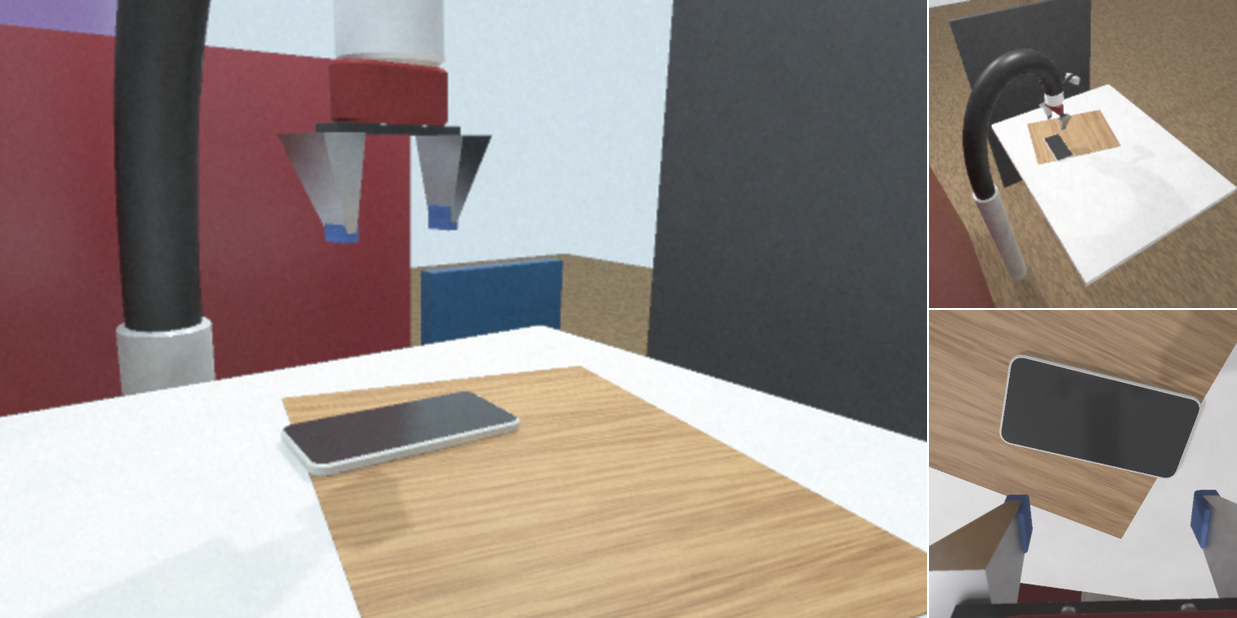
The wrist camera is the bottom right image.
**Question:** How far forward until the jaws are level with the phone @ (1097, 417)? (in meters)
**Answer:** 0.132 m.

